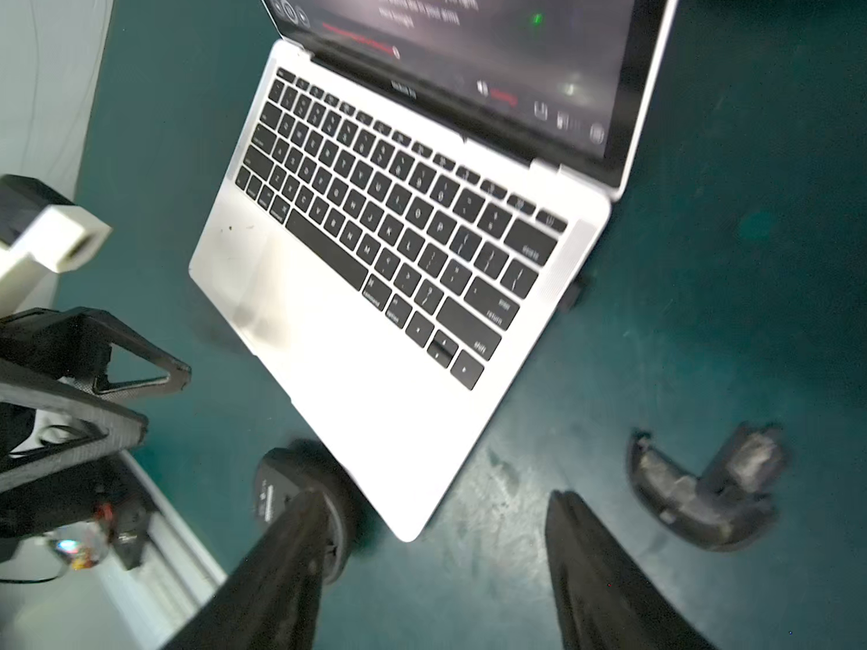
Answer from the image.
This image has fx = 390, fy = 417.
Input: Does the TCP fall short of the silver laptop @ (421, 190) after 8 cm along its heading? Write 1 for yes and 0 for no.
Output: 1
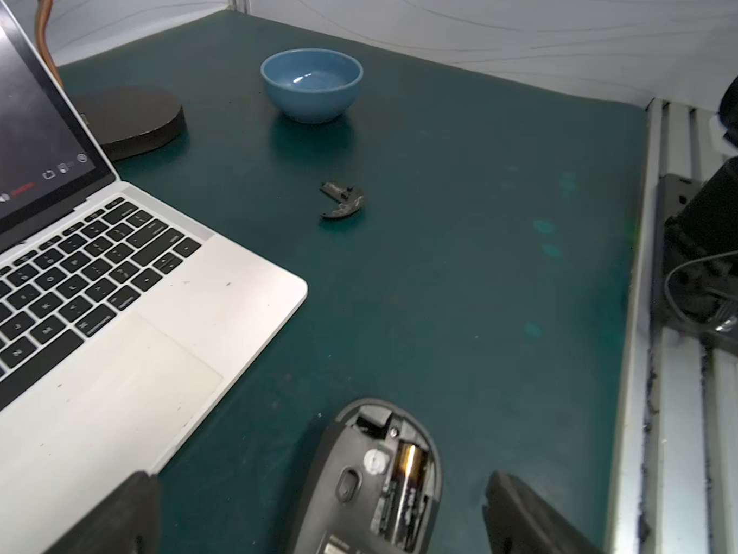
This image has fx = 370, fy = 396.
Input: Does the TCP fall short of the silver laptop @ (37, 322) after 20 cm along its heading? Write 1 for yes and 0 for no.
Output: 0
